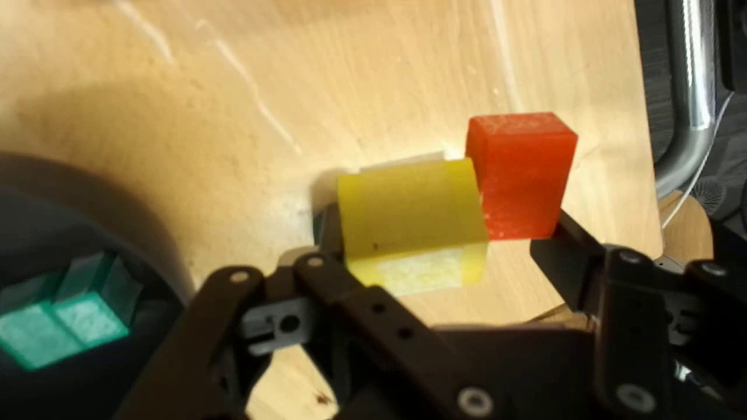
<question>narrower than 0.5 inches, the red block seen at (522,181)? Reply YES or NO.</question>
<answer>NO</answer>
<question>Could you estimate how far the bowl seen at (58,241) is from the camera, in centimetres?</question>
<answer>23.5 centimetres</answer>
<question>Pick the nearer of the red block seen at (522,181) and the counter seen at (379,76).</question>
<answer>the red block</answer>
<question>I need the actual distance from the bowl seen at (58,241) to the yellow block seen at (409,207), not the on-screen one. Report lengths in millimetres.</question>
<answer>210 millimetres</answer>
